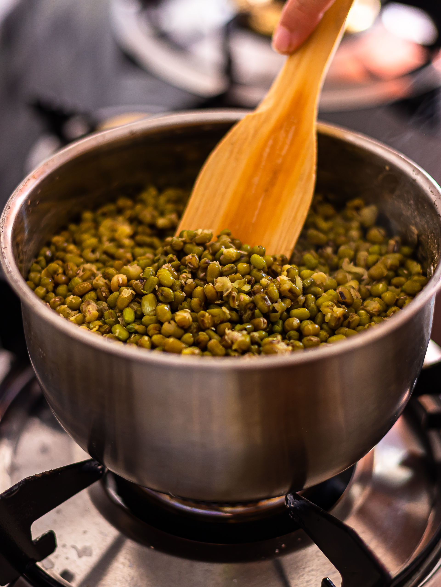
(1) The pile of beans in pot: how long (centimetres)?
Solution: I'd put the pile of beans in pot at 15.0 centimetres.
